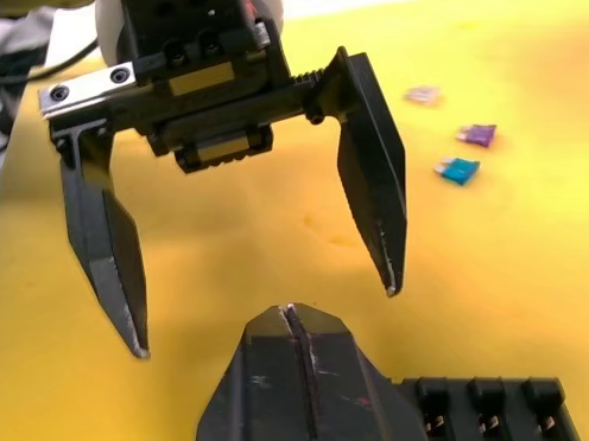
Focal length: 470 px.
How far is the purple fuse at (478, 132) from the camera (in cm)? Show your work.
Actual size ~ 1.8 cm
Edges: (460, 128), (493, 137)
Size in pixels = sqrt((493 - 460)**2 + (137 - 128)**2) = 34 px
Distance from the camera = focal length * actual size / size in pixels = 470 * 1.8 / 34 = 24.9 cm
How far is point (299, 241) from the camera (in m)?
0.22
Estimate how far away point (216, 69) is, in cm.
13.6
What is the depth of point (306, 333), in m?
0.08
